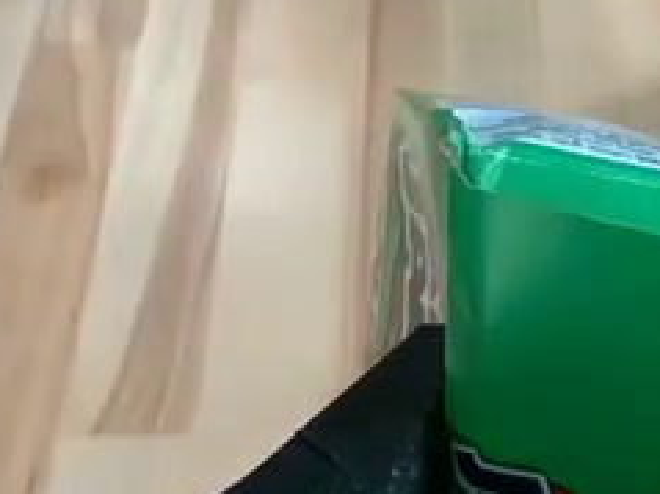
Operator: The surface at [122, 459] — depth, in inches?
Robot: 12.4 in
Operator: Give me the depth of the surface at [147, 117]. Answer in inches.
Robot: 15.0 in
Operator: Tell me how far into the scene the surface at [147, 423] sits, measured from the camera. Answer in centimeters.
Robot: 32.0 cm
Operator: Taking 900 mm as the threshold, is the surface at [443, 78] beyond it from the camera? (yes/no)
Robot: no
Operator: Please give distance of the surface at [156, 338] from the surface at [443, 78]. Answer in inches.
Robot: 6.3 in
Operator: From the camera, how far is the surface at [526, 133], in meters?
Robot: 0.080 m
